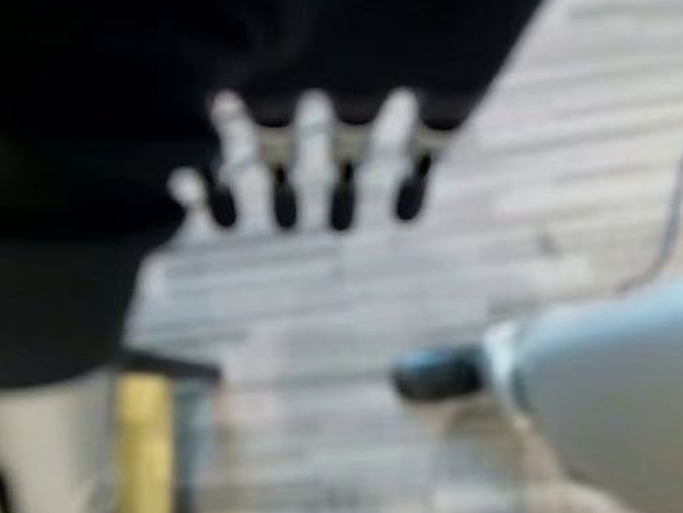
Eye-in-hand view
[request] Please identify which of the spot at pixel (x=323, y=426) and the spot at pixel (x=121, y=234) is nearest the camera.
[reply] Going with the spot at pixel (x=121, y=234).
[request] how far the spot at pixel (x=316, y=223) from the spot at pixel (x=347, y=196)
[reply] Roughly 0.494 m.
[request] Is the spot at pixel (x=221, y=378) farther from the camera than the spot at pixel (x=493, y=104), or is it the other way around?
[reply] The spot at pixel (x=493, y=104).
[request] Looking at this photo, would you say the spot at pixel (x=125, y=305) is nearer to the camera than the spot at pixel (x=316, y=223)?
[reply] Yes
[request] How far from the spot at pixel (x=323, y=426) is the spot at pixel (x=493, y=104)?
[reply] Roughly 0.537 m in a straight line.
[request] How far do you reckon the spot at pixel (x=125, y=305) is from the spot at pixel (x=121, y=234)?
[reply] Looks like 0.027 m.
[request] Find the depth of the spot at pixel (x=347, y=196).
[reply] That's 0.152 m.
